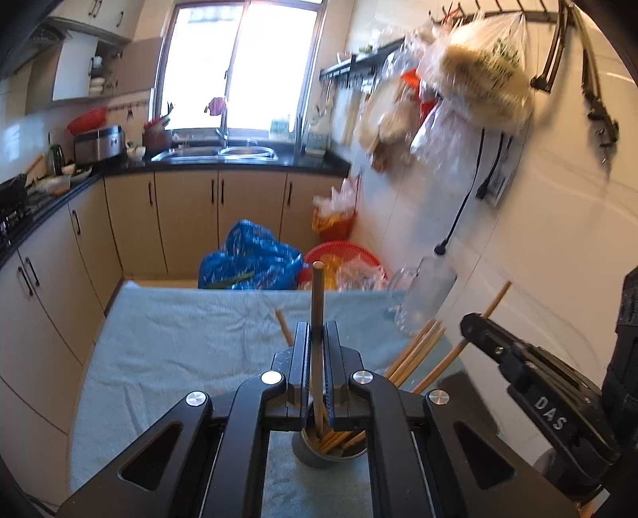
Check whether the dark holder cup at pixel (319,456) lies at a greater depth than the light blue cloth at pixel (179,342).
No.

Using depth, how far is the wooden chopstick at pixel (318,302) from the dark holder cup at pixel (319,456)?
7.2 inches.

closest to cam between the surface at (377,112) and the wooden chopstick at pixel (318,302)?
The wooden chopstick at pixel (318,302).

